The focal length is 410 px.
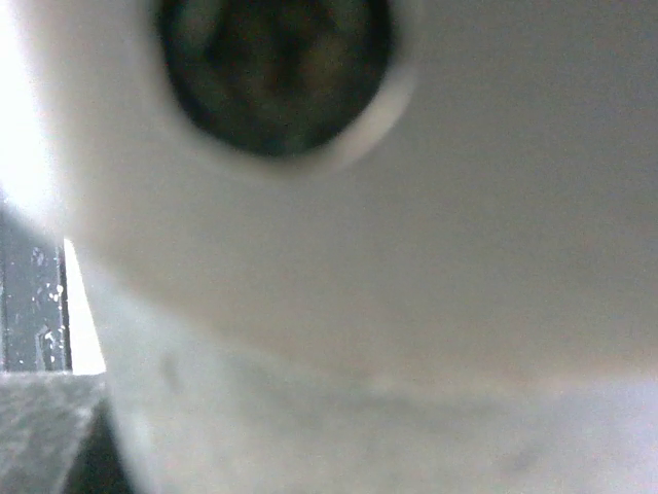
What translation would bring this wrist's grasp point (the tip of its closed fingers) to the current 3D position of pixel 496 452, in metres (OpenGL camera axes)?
(0.020, 0.003, 0.118)

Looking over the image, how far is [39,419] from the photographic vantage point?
0.03m

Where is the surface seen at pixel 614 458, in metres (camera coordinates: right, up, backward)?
(0.022, -0.016, -0.031)

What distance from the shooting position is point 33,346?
0.874ft

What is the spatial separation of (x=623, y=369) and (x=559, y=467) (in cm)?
1.1

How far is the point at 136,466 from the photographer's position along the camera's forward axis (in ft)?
0.13

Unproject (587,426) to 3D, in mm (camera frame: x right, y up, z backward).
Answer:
(20, -14, -32)

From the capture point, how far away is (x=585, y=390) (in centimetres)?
3.4

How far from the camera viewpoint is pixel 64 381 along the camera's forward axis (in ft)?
0.11

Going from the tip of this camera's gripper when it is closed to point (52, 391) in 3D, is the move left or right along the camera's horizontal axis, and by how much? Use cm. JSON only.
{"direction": "left", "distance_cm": 1.6}

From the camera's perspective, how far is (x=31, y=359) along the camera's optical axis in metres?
0.27

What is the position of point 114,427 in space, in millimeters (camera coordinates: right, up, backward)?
(-19, -15, -35)

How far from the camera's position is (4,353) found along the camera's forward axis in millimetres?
267

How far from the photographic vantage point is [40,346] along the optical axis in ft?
0.87

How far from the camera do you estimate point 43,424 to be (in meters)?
0.03

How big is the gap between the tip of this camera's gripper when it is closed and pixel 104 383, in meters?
0.12

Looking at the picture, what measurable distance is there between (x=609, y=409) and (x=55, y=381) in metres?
0.05

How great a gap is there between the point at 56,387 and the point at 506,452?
3.7 centimetres
